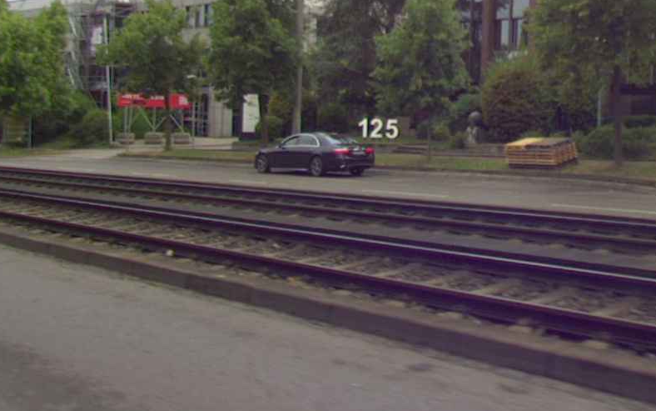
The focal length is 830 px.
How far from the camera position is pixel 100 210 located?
1618cm

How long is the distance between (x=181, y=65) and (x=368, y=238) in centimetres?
3465

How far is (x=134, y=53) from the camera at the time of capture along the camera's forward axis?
40945 millimetres

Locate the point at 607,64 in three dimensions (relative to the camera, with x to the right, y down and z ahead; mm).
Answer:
(8387, -4074, 23869)

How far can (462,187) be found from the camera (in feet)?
81.7

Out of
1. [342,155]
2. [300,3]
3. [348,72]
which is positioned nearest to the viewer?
[342,155]

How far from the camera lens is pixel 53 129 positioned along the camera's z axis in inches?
2574

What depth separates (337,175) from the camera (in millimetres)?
28715

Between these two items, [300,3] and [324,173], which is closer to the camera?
[324,173]

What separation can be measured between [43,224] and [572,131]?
980 inches

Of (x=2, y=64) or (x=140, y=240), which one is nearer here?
(x=140, y=240)

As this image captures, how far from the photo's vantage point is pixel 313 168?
29093 millimetres

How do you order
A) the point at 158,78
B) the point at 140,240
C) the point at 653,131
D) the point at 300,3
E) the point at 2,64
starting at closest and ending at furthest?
1. the point at 140,240
2. the point at 653,131
3. the point at 300,3
4. the point at 158,78
5. the point at 2,64

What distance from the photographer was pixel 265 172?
103ft

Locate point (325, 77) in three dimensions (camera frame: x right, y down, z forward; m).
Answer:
(-0.09, -6.57, 44.23)

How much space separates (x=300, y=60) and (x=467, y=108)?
7.63 metres

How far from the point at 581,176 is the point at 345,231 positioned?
48.6 feet

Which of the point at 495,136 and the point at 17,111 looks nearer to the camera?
the point at 495,136

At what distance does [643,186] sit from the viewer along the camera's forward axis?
21478mm

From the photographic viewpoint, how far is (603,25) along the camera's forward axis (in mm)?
22128

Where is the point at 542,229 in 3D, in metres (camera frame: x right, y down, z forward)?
(3.15, 0.38, 12.01)

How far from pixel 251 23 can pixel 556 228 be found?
25.9m

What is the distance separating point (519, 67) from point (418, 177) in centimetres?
811
